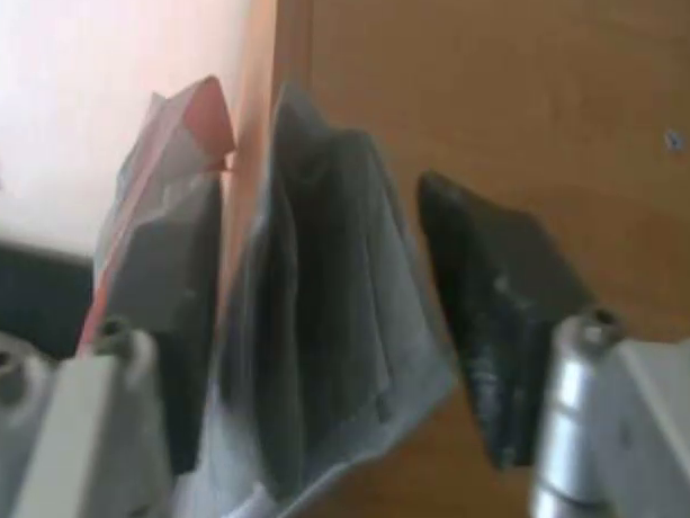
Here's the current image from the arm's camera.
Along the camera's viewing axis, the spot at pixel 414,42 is 20.1 cm out.
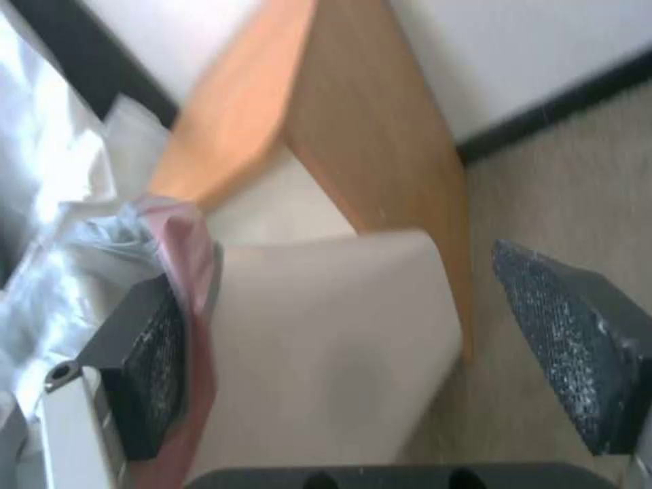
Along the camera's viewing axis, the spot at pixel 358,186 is 36.2 cm out.
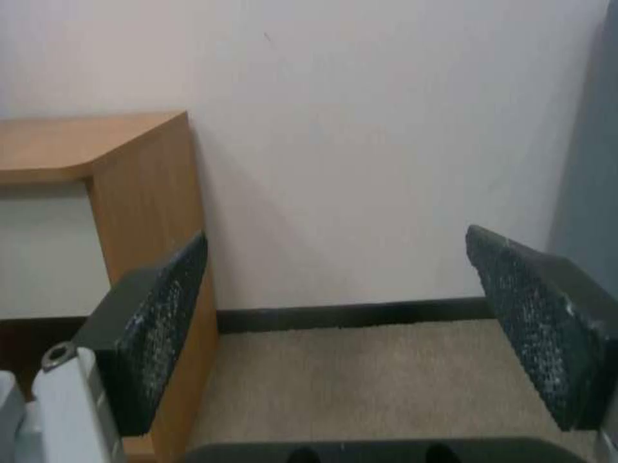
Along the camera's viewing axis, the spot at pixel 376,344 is 79.7 cm out.
